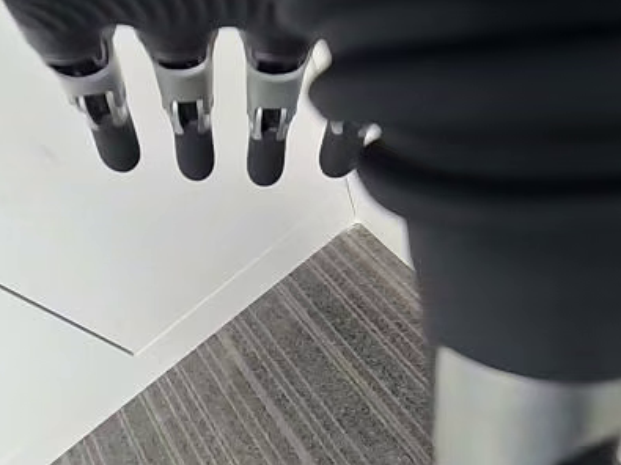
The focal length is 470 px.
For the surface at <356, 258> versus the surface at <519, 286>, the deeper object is the surface at <356, 258>.
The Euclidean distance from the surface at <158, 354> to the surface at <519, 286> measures 749 mm.
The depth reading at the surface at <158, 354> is 740 mm.
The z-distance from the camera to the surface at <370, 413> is 666 mm.
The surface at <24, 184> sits 446 mm from the camera.
